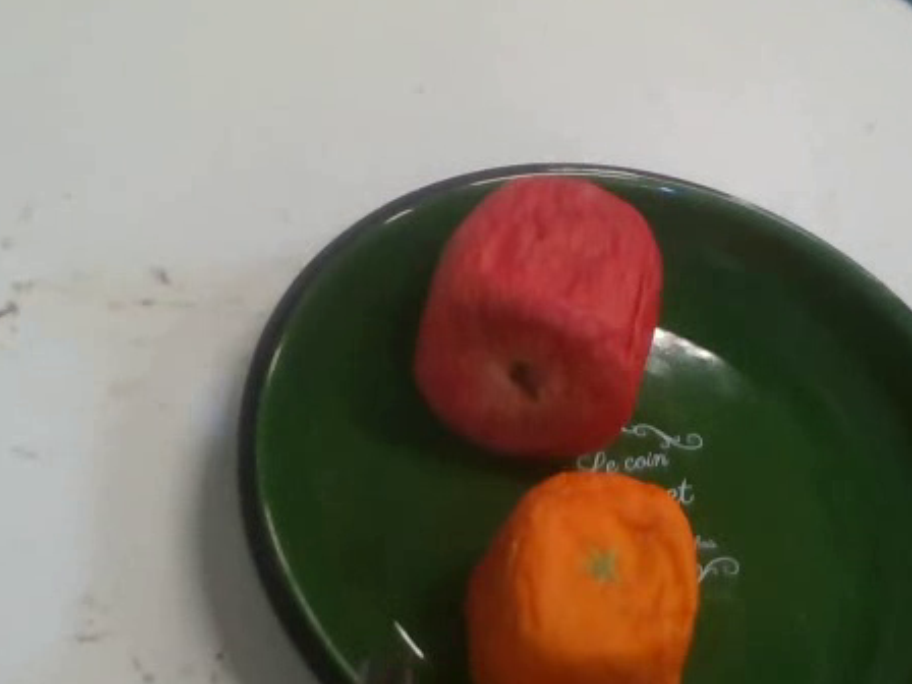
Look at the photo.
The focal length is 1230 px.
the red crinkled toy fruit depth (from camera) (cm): 32
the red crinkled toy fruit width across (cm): 6
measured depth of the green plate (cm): 39
